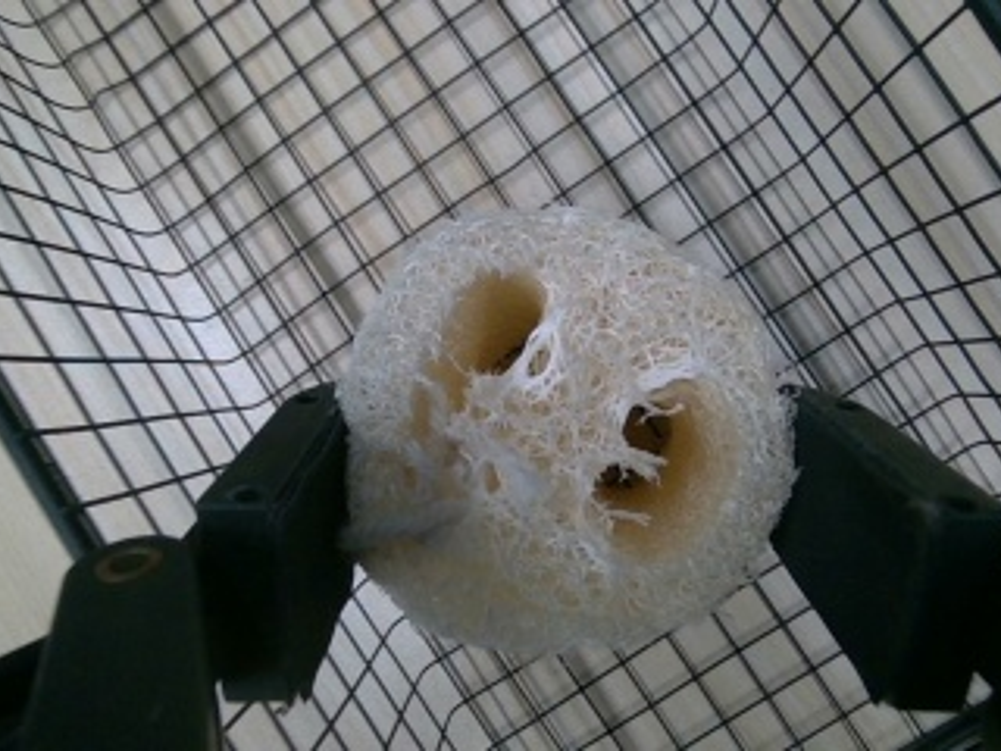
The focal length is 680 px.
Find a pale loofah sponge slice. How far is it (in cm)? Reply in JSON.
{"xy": [570, 474], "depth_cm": 7.3}
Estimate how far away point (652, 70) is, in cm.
16.7
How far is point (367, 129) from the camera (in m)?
0.17
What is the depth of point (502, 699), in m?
0.17
